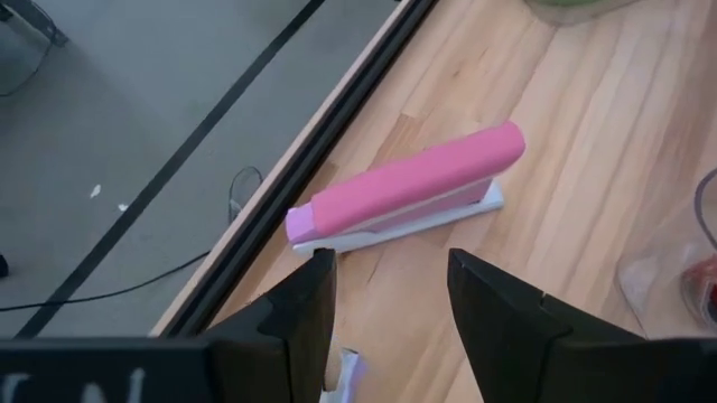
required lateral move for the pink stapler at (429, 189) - Right.
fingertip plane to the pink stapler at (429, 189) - 5.0 inches.
